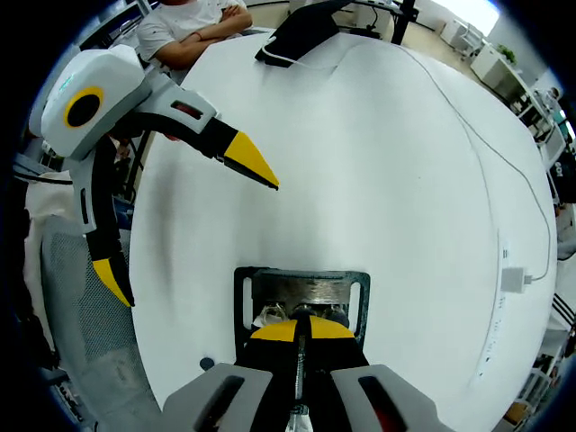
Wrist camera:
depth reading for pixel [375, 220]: 190 millimetres
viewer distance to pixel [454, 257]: 180 millimetres
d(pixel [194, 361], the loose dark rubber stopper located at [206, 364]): 27 millimetres
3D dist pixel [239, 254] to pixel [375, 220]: 146 millimetres
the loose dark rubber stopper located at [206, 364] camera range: 163 millimetres
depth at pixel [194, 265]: 190 millimetres
